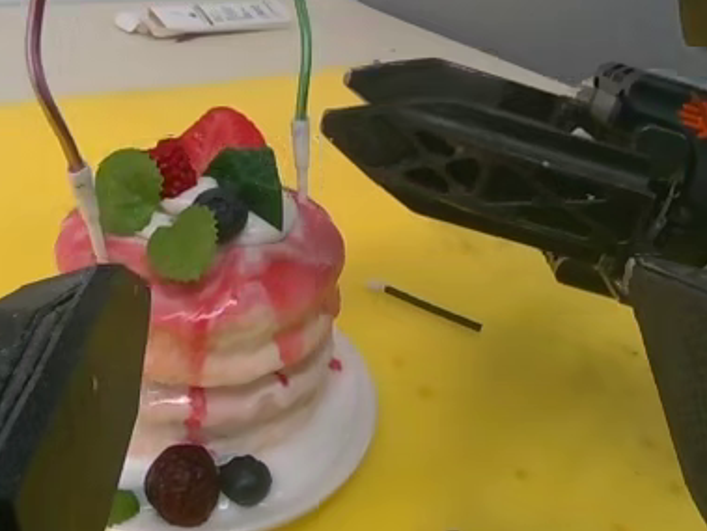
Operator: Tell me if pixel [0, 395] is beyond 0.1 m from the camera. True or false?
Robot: false
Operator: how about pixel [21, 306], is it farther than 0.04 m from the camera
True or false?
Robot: true
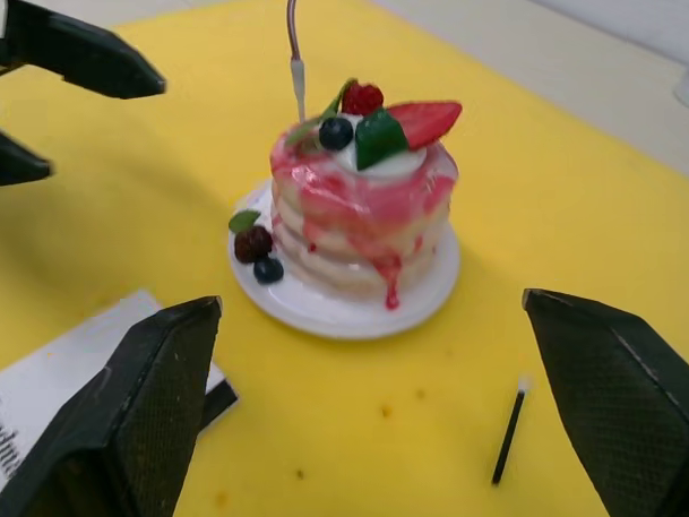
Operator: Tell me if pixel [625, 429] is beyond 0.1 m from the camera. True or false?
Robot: false
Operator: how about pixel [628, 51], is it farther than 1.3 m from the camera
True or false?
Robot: false
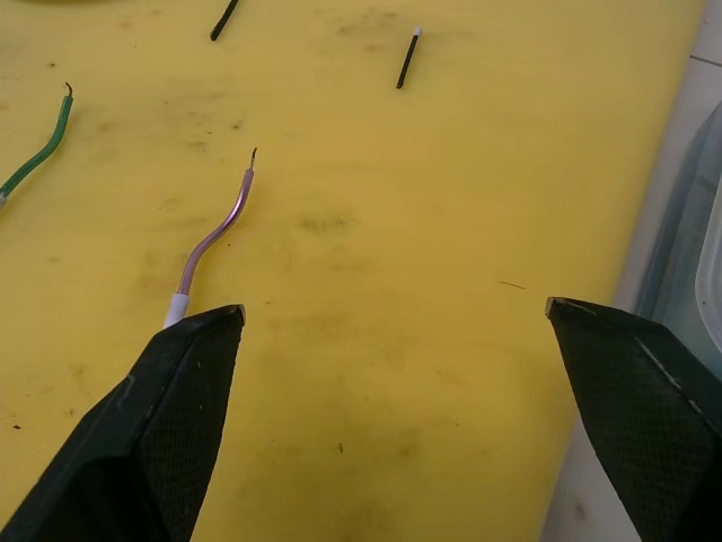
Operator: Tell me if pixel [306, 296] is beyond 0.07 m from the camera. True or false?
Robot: true
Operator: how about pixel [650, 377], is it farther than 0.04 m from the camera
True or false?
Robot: true
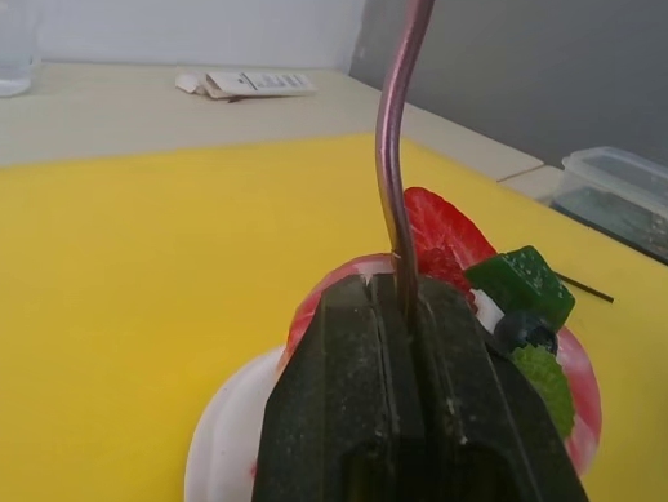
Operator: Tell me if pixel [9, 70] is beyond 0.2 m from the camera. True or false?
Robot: true
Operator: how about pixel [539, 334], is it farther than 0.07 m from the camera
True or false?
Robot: true
